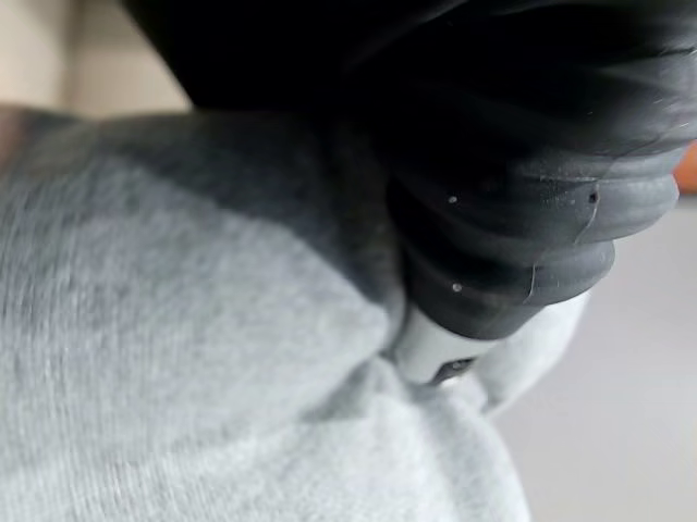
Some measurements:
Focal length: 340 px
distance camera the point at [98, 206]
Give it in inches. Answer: about 2.8 inches
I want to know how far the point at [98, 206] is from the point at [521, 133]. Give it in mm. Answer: about 85 millimetres
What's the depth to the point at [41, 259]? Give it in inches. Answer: about 2.6 inches
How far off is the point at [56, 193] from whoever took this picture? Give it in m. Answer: about 0.070 metres
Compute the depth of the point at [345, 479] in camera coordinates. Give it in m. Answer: about 0.081 metres
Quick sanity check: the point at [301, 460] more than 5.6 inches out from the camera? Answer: nope
